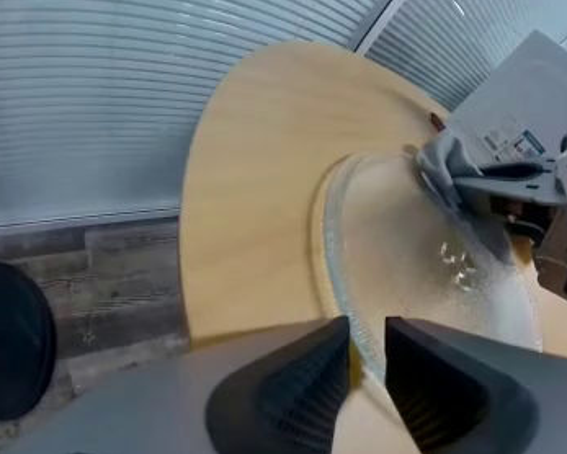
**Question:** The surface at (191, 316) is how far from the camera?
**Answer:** 0.095 meters

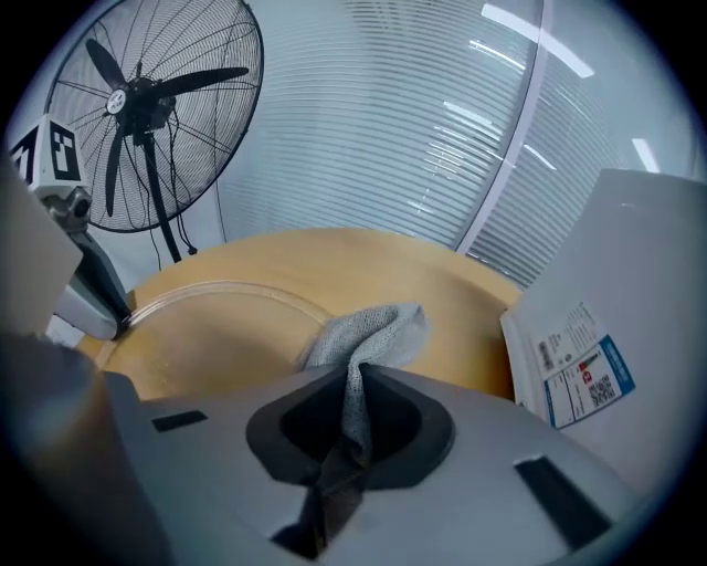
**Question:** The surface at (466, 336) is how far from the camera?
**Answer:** 0.181 meters

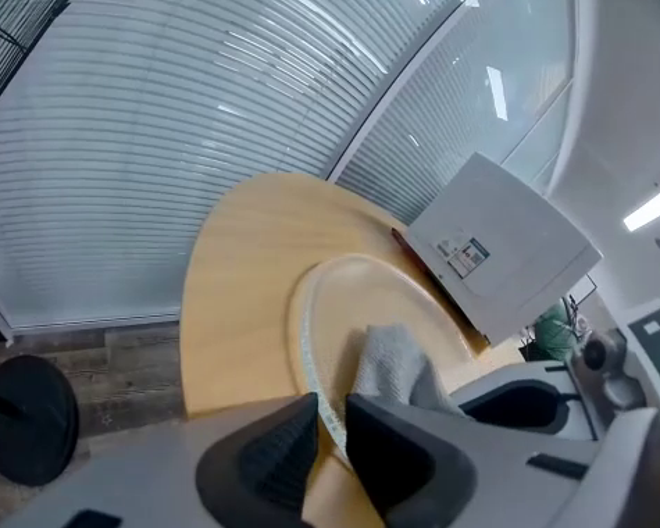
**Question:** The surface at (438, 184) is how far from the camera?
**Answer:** 0.978 meters

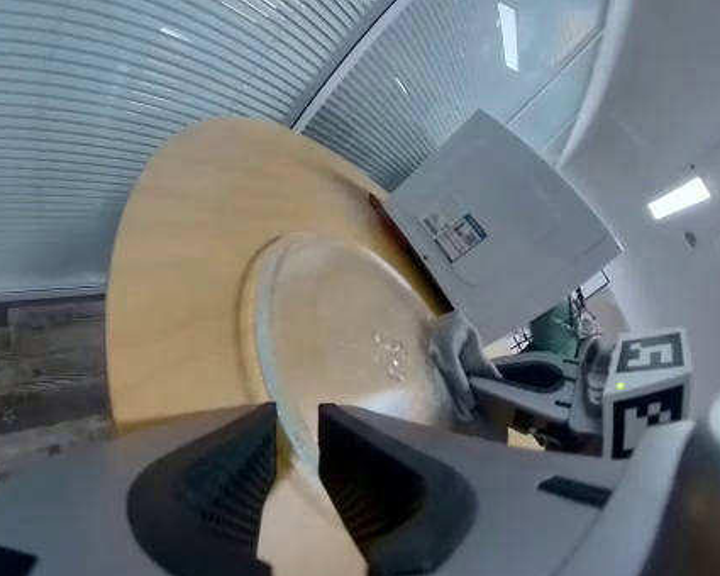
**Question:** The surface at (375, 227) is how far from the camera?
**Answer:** 0.423 meters

